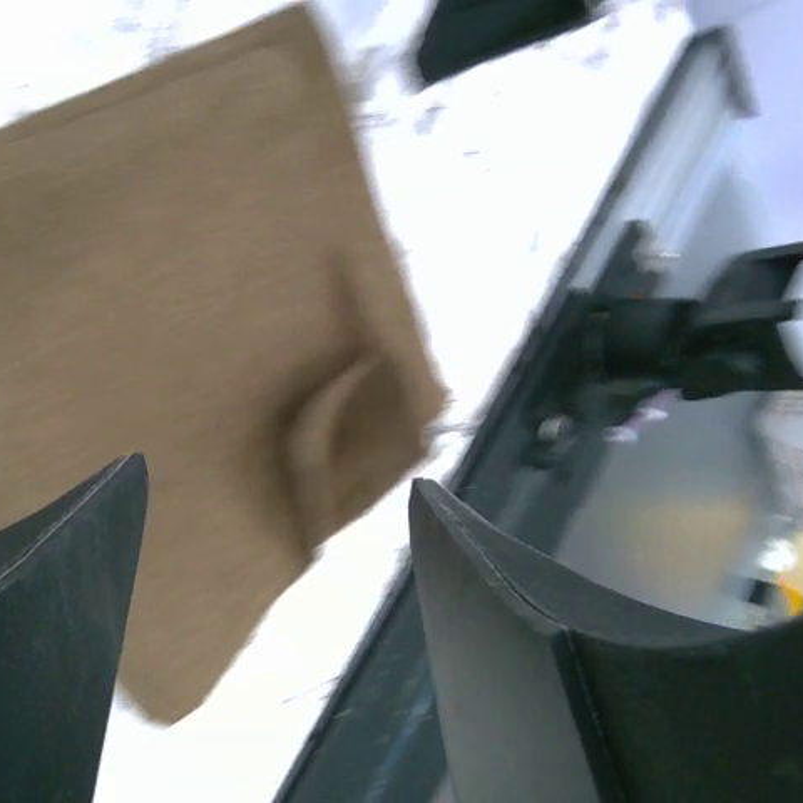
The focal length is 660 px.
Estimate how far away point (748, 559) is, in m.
0.75
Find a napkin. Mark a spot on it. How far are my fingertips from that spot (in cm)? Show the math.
Where the fingertips would meet: pixel (279, 492), depth ≈ 14.9 cm
Napkin: pixel (102, 285), depth ≈ 27.4 cm
Forward = object depth - fingertip depth = 27.4 - 14.9 = 12.5 cm
Right of the fingertips ≈ -7.9 cm
Down from the fingertips ≈ -7.1 cm
Straight-line distance = sqrt(forward^2 + right^2 + down^2) = sqrt(12.5^2 + (-7.9)^2 + (-7.1)^2) = 16.4 cm
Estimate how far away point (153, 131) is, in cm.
28.2
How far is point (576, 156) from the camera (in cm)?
46.9
